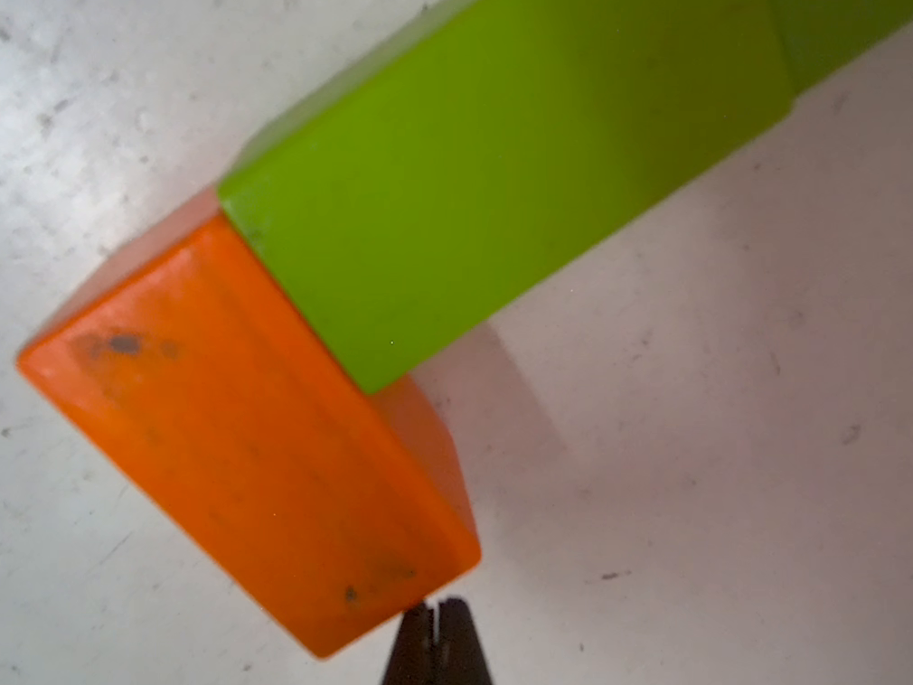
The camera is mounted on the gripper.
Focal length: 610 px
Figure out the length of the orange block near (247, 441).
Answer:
5.8 cm
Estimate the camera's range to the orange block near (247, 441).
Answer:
7.6 cm
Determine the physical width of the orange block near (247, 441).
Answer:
3.0 cm
